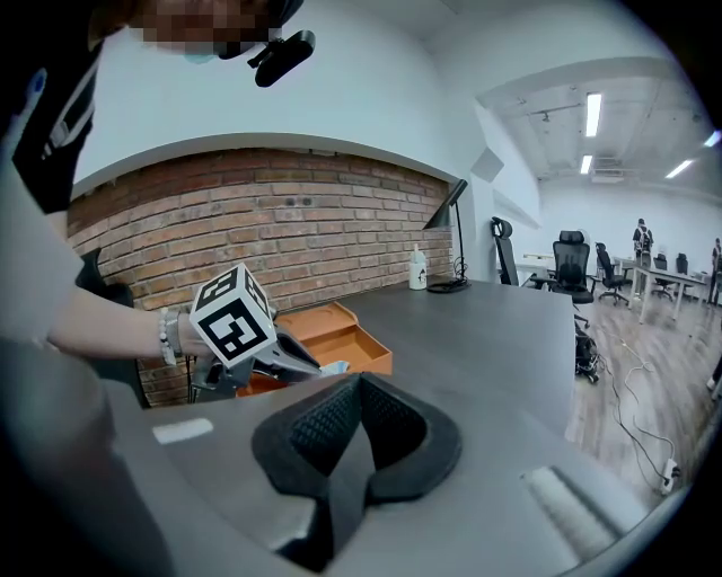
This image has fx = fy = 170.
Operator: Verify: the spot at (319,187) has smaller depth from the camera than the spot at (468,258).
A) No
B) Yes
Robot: B
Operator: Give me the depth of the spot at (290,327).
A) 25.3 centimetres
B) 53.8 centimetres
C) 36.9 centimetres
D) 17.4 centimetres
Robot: C
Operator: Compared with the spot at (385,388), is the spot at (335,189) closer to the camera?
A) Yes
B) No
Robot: B
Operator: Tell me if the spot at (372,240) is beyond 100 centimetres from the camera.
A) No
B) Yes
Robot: A
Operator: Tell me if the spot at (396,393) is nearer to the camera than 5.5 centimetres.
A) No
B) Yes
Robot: A
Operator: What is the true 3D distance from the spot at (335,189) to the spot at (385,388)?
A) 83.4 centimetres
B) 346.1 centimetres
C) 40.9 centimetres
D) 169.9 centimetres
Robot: A
